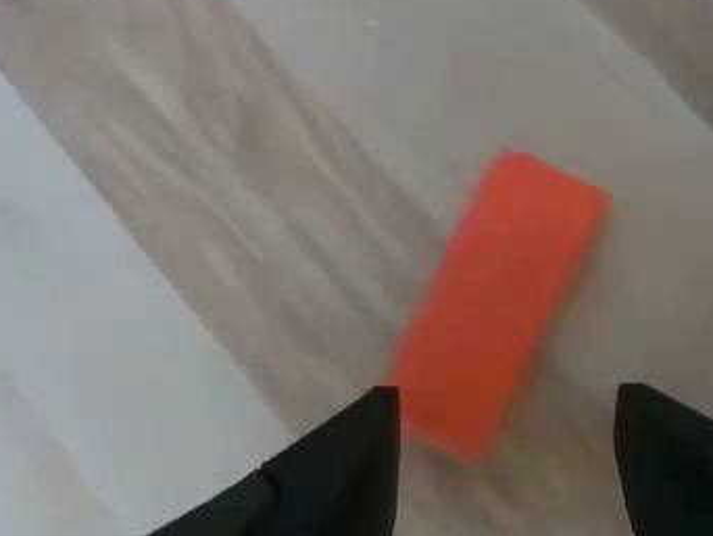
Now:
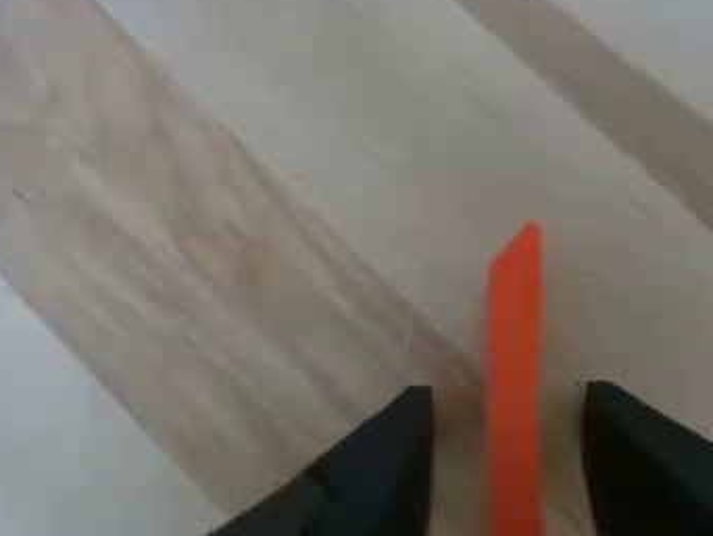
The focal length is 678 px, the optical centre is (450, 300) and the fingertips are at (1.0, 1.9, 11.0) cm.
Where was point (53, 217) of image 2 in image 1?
[94, 88]
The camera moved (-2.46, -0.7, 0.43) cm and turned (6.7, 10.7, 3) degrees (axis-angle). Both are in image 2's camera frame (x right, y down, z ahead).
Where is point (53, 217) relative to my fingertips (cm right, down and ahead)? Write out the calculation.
Match in image 1: (94, 88)
Lens distortion: small
With the camera's turn undone = (94, 88) rotated by (-6.7, -10.7, -3) degrees = (-83, 175)
Parallax in x = -83 − 53 = -136 px
Pixels from centre = -83 − 450 = -533 px
Depth = (focal length × move right − pixels from centre × move ahead) / parallax = (678 × (-2.46) − (-533) × 0.43) / (-136) = (-1667.88 − (-229.19)) / (-136) = -1438.69 / (-136) = 10.6 cm
Right of the camera = (x − centre x) × depth / focal length = (53 − 450) × 10.6 / 678 = -6.2 cm
Down from the camera = (y − centre y) × depth / focal length = (217 − 300) × 10.6 / 678 = -1.3 cm
Offset = (right, down, depth) − fingertips = (-6.2, -1.3, 10.6) − (1.0, 1.9, 11.0) = (-7.2, -3.2, -0.4) cm
Between the fingers? no
